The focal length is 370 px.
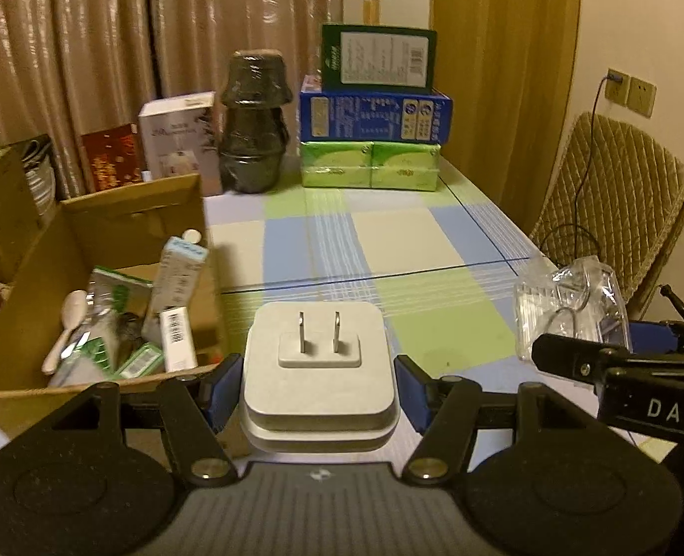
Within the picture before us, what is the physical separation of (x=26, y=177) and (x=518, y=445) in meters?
1.663

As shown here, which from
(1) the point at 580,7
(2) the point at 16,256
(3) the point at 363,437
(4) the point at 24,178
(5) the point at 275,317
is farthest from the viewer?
(4) the point at 24,178

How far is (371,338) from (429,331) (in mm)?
305

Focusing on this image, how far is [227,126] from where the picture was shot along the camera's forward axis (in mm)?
609

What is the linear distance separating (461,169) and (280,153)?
54.6 centimetres

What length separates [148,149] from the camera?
22.79 inches

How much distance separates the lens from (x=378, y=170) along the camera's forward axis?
684 mm

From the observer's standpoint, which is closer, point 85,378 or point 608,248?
point 85,378

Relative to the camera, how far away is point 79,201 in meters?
0.404

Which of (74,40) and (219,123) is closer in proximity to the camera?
(219,123)

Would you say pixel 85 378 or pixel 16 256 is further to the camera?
pixel 16 256

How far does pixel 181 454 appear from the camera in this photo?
0.204 feet

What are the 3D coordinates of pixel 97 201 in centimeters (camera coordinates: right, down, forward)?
(-32.9, -10.3, 41.6)

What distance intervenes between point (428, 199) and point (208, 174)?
421 millimetres

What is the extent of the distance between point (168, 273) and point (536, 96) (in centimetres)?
104.0

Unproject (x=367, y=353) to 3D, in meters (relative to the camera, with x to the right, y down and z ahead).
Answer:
(0.010, 0.028, 0.137)

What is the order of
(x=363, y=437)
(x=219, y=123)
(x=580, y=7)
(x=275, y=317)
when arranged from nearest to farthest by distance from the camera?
(x=363, y=437)
(x=275, y=317)
(x=219, y=123)
(x=580, y=7)

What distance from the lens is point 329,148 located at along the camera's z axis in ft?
2.147

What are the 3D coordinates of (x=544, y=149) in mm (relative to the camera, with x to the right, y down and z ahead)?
(637, -393, 988)

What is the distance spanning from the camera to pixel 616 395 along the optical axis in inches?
4.08

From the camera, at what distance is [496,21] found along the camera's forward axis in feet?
2.321

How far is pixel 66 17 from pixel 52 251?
1436mm

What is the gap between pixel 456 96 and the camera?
2.706ft
